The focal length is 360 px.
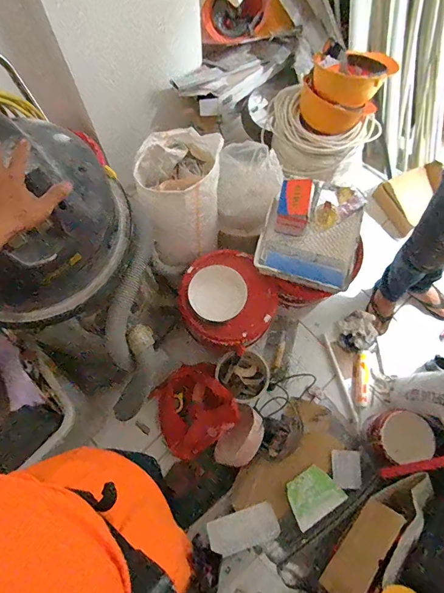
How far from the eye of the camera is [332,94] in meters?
1.144

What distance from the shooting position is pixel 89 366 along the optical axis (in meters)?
1.028

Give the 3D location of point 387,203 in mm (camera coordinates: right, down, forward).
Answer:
(727, -407, 1568)

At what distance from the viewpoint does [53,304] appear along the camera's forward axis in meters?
0.727

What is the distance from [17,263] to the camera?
1.975 feet

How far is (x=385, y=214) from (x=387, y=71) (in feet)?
2.102

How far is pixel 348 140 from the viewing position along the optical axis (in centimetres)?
120.3

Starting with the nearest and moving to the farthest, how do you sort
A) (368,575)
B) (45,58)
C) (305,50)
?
(368,575), (45,58), (305,50)

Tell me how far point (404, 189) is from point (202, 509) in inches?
59.88

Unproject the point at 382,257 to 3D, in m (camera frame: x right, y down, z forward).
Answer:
(0.637, -0.153, 1.417)

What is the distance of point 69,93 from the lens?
3.736 ft

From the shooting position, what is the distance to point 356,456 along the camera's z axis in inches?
43.25

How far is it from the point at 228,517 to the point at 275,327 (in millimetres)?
667

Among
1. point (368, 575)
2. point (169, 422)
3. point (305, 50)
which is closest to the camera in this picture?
point (368, 575)

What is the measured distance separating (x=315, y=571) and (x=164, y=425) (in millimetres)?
625

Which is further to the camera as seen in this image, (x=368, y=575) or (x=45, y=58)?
(x=45, y=58)

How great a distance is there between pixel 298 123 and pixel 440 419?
1026 millimetres

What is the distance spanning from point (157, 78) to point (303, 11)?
24.48 inches

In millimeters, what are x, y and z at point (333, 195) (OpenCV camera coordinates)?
(346, -316, 1115)

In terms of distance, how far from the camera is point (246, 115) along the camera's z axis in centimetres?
148.0

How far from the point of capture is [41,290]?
0.687m

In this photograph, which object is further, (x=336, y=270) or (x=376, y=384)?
(x=376, y=384)
